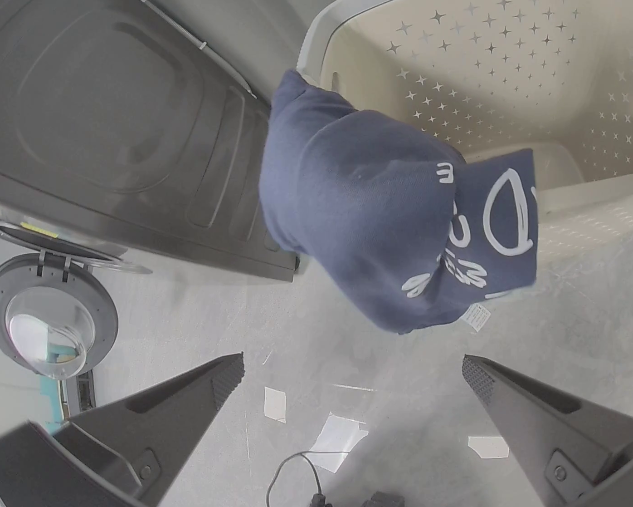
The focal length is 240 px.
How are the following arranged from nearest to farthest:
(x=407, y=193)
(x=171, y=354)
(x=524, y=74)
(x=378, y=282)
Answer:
(x=407, y=193) → (x=378, y=282) → (x=524, y=74) → (x=171, y=354)

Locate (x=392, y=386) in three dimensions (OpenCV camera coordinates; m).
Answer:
(0.137, 0.252, 0.393)

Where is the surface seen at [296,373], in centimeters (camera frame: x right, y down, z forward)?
(-5.0, 27.6, 51.5)

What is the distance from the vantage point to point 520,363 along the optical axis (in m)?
0.279

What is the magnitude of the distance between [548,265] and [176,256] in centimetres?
59.0

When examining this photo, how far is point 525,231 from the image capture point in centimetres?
7.5

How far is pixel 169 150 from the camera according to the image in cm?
30.7

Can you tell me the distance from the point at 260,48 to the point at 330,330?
701mm

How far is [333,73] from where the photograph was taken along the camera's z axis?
18.6cm

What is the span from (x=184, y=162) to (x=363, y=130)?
328 mm

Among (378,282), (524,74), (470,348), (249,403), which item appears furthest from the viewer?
(249,403)

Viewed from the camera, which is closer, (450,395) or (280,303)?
(450,395)

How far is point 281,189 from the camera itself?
4.85 inches

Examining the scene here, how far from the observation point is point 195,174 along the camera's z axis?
13.66 inches

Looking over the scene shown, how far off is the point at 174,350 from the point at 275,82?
1002 mm

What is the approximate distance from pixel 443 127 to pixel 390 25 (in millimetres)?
206

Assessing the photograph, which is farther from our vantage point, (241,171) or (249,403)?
(249,403)

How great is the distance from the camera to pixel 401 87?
0.261 meters

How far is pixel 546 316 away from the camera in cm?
26.9

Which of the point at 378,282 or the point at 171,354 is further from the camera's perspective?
the point at 171,354

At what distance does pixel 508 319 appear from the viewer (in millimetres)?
306

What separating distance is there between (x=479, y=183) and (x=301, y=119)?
0.334 ft

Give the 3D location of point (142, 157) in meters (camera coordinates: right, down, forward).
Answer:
(-0.245, -0.127, 0.273)
